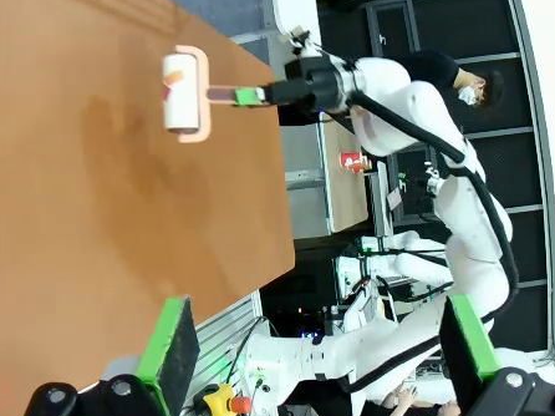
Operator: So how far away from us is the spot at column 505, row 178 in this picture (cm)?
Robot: about 365 centimetres
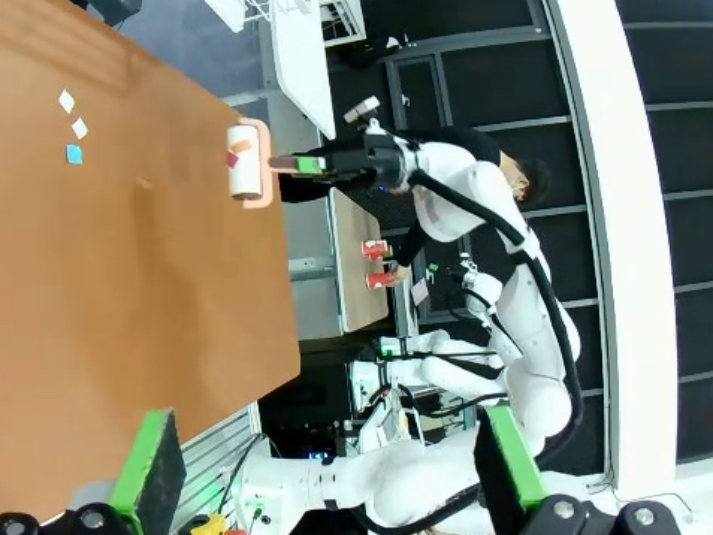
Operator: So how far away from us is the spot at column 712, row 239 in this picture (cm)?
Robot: about 349 centimetres
